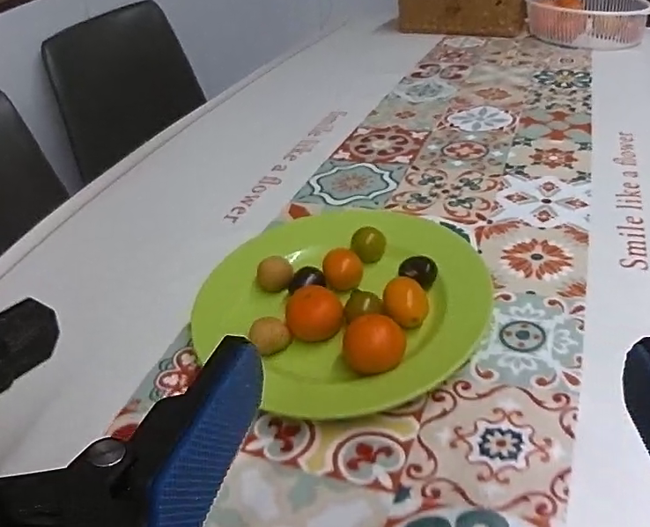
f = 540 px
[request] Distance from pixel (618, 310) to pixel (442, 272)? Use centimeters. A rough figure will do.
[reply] About 14 cm.
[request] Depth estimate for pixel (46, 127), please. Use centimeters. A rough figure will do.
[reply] About 105 cm.
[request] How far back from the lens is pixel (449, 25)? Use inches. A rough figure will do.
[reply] About 39 in.
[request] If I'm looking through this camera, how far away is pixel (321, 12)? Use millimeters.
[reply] About 2015 mm.
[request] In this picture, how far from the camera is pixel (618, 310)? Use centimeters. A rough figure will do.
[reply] About 35 cm.
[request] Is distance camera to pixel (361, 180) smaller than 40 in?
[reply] Yes.
